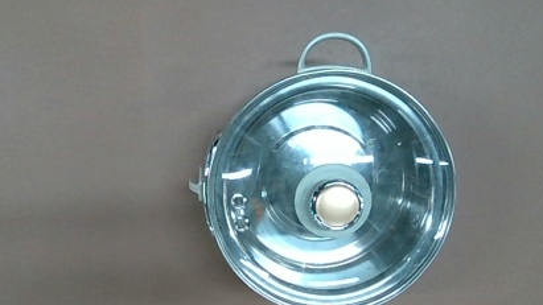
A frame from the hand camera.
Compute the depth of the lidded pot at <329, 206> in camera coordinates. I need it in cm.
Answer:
44.4
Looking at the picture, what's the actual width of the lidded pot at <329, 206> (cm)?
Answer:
24.5
